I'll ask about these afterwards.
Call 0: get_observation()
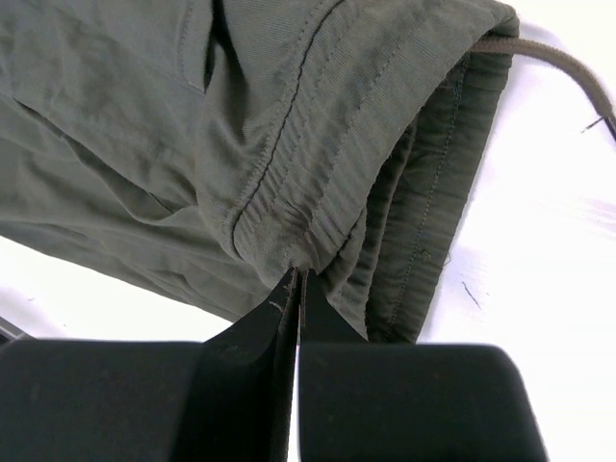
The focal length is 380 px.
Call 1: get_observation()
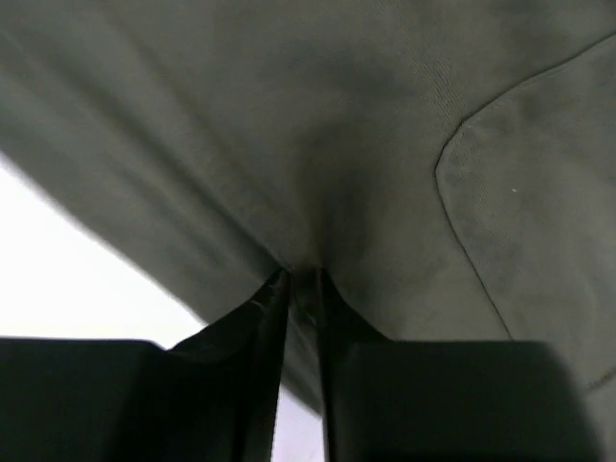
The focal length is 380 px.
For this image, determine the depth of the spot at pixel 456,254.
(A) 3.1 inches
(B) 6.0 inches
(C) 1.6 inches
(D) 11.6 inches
(B) 6.0 inches
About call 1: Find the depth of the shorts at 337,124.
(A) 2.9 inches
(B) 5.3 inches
(B) 5.3 inches
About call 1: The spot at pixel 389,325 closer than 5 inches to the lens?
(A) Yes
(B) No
(B) No
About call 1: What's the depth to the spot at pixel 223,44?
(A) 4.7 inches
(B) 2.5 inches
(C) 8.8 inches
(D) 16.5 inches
(A) 4.7 inches
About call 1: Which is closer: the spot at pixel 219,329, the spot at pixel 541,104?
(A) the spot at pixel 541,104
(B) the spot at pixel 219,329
(B) the spot at pixel 219,329
